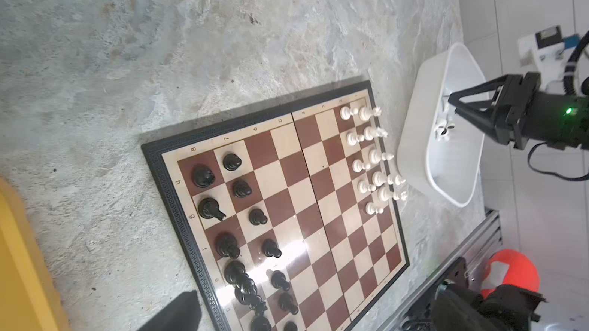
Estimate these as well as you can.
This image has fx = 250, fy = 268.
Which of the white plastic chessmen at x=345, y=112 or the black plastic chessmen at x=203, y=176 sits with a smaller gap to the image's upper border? the white plastic chessmen
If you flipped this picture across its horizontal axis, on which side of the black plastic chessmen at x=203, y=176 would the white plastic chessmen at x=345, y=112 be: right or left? right
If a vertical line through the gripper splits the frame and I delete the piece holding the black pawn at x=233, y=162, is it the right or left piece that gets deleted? left
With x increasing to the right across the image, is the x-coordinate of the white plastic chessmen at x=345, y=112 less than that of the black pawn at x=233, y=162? no
